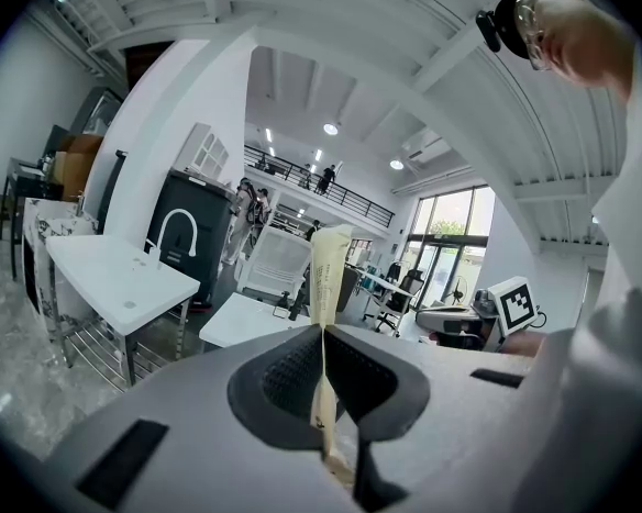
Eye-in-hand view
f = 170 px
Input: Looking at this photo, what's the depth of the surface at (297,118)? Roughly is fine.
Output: 16 ft.
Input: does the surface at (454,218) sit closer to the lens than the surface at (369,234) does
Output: Yes.
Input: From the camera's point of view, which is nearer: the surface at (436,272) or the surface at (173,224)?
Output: The surface at (173,224).
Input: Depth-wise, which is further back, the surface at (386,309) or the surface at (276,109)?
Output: The surface at (276,109).
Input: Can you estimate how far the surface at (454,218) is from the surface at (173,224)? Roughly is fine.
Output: 21 ft.
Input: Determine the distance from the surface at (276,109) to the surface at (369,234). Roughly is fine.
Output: 21 ft.
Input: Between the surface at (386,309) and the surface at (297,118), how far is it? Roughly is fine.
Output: 22 ft.
